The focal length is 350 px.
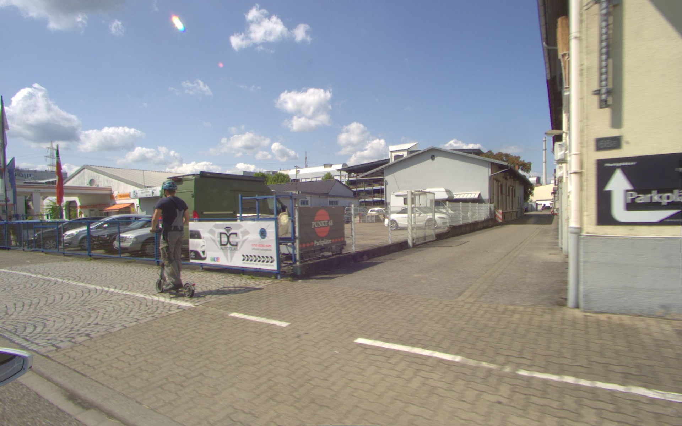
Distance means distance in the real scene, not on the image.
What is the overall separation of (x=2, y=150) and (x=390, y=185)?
29.7 m

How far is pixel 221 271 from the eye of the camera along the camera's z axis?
8564 mm

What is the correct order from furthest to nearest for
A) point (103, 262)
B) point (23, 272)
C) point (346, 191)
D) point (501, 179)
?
point (346, 191), point (501, 179), point (103, 262), point (23, 272)

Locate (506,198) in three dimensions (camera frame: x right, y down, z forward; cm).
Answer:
(1960, -233, 4133)

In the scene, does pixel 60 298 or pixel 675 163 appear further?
pixel 60 298

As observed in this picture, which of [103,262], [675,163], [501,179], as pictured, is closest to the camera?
[675,163]

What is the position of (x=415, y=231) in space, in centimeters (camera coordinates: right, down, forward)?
(291, 45, 1375)

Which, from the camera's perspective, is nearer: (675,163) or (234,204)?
(675,163)

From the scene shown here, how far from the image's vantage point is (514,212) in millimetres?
47436

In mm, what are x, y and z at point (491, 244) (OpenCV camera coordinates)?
(6350, 993, 14729)

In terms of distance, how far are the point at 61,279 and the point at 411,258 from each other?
8.82 metres

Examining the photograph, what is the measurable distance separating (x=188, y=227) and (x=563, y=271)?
26.1 ft

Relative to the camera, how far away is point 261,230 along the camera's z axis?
7.62 meters

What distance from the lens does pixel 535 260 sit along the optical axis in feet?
31.9

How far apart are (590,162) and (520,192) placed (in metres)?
55.6

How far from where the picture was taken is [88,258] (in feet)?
38.7

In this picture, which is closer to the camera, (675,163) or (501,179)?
(675,163)

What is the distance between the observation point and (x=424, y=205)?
46.7 ft

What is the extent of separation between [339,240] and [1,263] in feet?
37.2

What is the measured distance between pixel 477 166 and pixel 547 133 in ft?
71.5

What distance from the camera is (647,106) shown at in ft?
13.6

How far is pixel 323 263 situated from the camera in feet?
27.8

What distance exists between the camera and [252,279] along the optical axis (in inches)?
298
